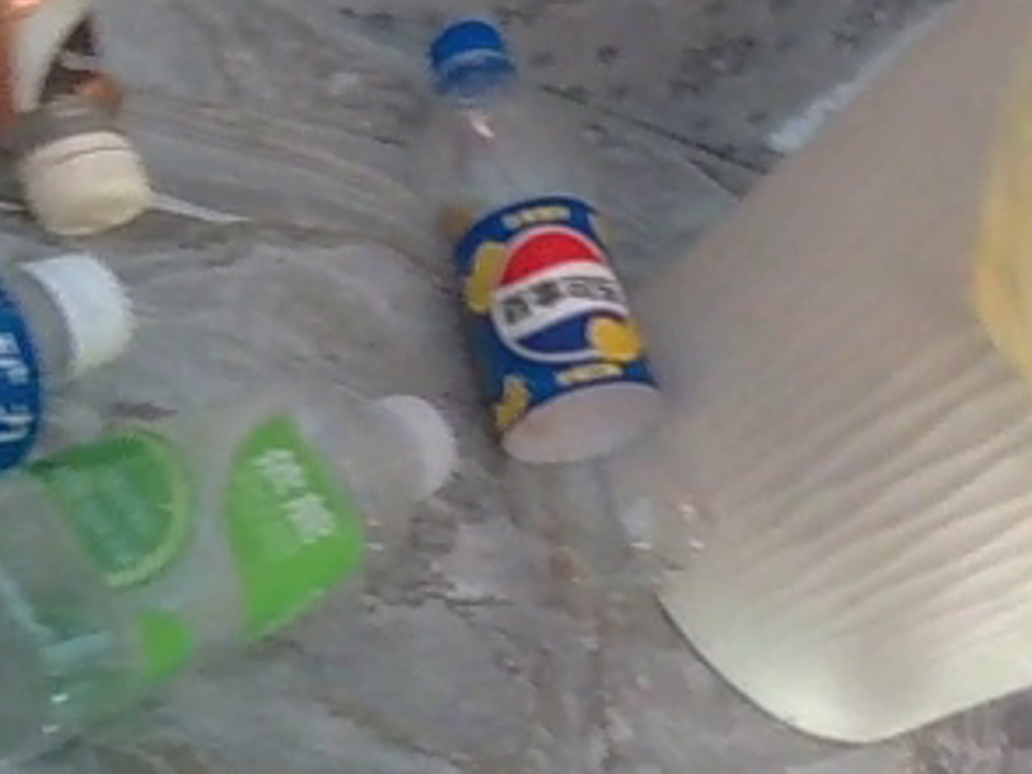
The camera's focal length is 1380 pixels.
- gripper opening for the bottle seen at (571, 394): 5.1 centimeters
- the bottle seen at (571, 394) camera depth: 46.0 centimeters
